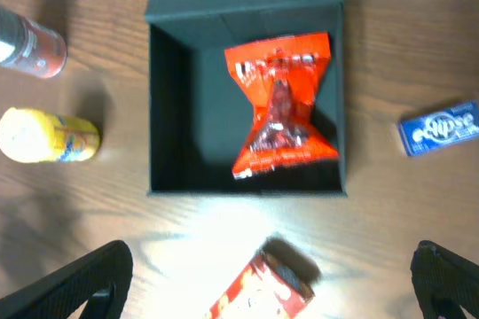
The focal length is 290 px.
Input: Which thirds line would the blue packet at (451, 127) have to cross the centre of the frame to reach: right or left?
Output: Left
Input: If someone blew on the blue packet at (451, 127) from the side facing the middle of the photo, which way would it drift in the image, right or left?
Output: Right
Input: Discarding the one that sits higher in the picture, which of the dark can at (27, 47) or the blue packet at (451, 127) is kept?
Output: The blue packet
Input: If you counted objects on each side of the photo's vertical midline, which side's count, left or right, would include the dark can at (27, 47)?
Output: Left
